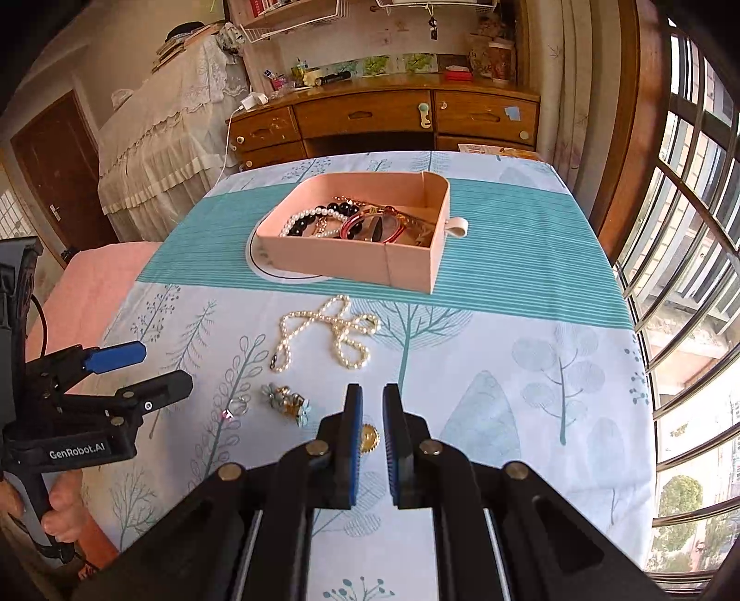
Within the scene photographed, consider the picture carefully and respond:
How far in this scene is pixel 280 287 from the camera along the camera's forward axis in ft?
0.88

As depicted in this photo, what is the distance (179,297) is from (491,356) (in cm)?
34.8

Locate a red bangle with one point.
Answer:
[370, 227]

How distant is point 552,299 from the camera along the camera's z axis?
0.690 feet

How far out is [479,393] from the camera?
179 mm

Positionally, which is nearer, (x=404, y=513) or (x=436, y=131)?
(x=404, y=513)

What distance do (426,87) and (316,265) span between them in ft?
2.58

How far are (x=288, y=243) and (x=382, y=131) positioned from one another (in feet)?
2.65

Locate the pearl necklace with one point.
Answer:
(340, 321)

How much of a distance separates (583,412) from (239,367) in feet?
0.90

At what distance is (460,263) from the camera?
251mm

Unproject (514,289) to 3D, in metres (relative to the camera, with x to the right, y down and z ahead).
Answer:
(0.126, -0.026, 0.224)

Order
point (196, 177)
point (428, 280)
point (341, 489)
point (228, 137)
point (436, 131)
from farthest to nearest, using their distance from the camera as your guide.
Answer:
1. point (196, 177)
2. point (228, 137)
3. point (436, 131)
4. point (428, 280)
5. point (341, 489)

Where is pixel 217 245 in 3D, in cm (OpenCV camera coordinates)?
(-21.4, -10.2, 34.3)

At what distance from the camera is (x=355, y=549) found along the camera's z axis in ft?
0.43

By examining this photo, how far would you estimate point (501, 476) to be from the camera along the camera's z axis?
6.5cm

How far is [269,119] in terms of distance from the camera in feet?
2.74

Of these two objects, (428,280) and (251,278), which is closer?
(428,280)

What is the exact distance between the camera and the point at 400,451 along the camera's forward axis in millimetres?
78
